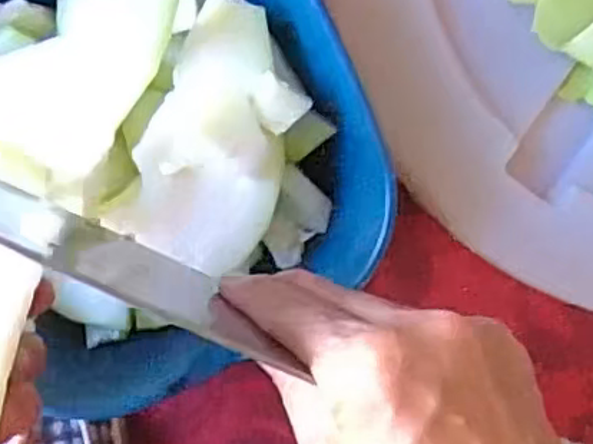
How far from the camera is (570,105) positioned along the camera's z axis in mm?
448

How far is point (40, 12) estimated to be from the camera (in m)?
0.393

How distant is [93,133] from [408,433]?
21.6 cm

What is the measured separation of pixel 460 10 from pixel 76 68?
0.651 feet

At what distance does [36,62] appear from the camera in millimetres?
369

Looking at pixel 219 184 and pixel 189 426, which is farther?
pixel 189 426

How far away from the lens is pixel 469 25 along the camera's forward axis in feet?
1.417

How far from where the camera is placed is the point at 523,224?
1.452ft

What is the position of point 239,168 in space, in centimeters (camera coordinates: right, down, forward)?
(-2.7, -2.5, 38.7)

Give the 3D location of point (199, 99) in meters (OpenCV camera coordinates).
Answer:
(-0.045, -0.057, 0.380)

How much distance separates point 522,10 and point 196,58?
17.9 cm

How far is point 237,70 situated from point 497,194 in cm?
15.5

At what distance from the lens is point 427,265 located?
464 mm

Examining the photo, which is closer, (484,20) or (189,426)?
(484,20)

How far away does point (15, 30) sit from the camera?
0.387 m

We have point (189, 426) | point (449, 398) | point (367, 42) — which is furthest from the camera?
point (189, 426)

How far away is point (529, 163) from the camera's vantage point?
1.450 ft

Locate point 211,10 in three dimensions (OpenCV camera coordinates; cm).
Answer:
(-3.9, -9.7, 38.0)

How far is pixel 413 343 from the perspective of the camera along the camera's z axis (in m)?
0.228

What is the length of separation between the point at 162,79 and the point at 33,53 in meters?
0.058

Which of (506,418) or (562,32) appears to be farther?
(562,32)

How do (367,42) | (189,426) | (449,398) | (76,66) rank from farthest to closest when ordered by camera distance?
(189,426)
(367,42)
(76,66)
(449,398)
